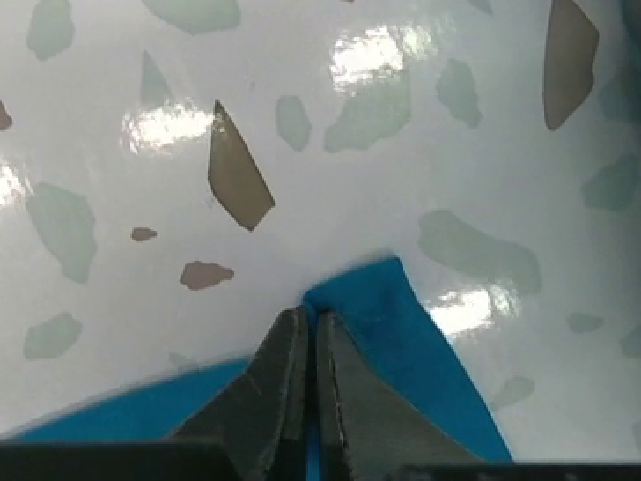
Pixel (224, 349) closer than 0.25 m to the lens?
yes
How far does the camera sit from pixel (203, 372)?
approximately 15.5 cm
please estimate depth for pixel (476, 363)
approximately 16.1 cm
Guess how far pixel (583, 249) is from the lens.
approximately 15.7 cm
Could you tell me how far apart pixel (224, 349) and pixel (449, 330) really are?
approximately 5.1 cm
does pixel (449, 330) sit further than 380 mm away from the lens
no
